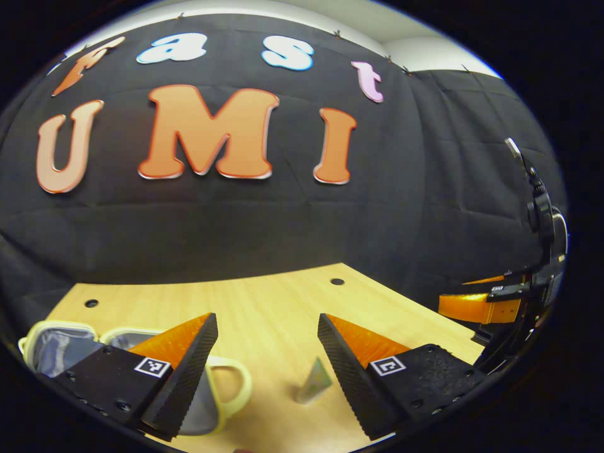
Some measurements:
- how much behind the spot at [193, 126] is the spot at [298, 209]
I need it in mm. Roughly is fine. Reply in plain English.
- My estimate is 271 mm.
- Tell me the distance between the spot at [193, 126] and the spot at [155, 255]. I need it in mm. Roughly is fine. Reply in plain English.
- Around 461 mm.
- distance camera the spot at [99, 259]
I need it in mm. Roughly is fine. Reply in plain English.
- That's 397 mm.
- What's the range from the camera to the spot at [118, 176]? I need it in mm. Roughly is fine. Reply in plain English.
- Depth: 370 mm.
